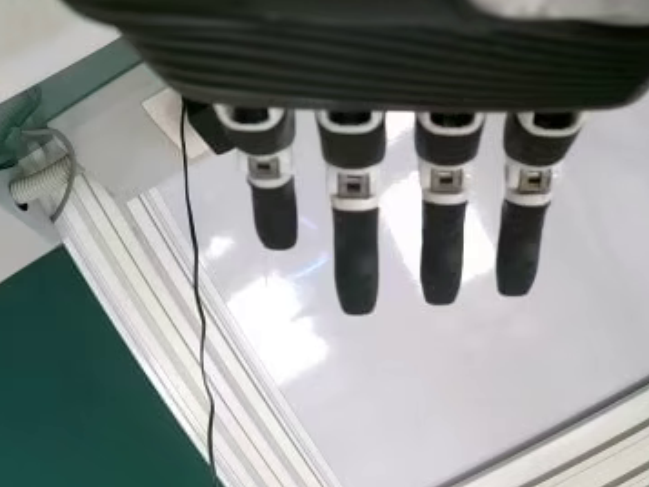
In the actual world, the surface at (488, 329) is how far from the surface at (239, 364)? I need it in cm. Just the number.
24.6

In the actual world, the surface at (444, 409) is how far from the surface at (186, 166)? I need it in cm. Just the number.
34.7

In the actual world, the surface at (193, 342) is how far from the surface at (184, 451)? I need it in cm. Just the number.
12.1

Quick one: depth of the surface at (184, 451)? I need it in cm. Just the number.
71.7

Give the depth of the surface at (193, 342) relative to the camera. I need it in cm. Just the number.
69.5

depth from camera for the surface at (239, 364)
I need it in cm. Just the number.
69.4

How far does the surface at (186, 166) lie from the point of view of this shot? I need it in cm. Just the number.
63.1

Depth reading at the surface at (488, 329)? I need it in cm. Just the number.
68.1

